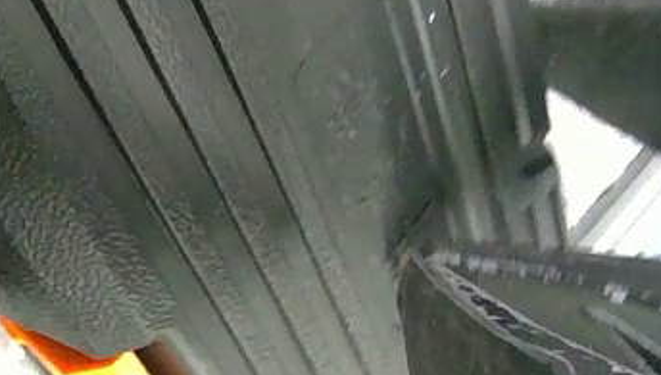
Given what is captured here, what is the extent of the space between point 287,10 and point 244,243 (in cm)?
4.3

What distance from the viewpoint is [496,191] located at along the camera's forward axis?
0.222 m

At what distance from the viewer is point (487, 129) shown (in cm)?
21.1

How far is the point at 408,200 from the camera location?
19.2cm

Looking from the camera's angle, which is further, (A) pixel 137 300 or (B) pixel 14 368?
(B) pixel 14 368

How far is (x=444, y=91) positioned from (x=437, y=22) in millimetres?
17

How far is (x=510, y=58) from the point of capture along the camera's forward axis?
211 mm

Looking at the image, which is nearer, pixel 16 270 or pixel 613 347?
pixel 16 270

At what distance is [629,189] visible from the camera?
49.1 centimetres

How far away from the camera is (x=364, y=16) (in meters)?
0.164

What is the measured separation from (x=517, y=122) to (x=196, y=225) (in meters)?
0.108

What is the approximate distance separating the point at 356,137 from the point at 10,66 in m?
0.080

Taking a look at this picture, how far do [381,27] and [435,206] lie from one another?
0.050m

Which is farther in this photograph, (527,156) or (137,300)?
(527,156)

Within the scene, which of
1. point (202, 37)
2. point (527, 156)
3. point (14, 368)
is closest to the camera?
point (202, 37)

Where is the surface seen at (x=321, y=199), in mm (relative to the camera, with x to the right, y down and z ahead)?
(-2, 2, 168)

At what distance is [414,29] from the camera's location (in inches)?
6.96

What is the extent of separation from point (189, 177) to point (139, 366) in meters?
0.036

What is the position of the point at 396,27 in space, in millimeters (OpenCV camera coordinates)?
(13, -32, 172)

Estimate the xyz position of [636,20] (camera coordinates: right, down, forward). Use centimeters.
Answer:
(7.9, -4.4, 23.3)

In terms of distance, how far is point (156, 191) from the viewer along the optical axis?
134 millimetres

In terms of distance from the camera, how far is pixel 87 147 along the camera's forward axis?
121mm

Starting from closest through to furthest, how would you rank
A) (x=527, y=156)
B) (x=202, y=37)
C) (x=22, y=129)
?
1. (x=22, y=129)
2. (x=202, y=37)
3. (x=527, y=156)
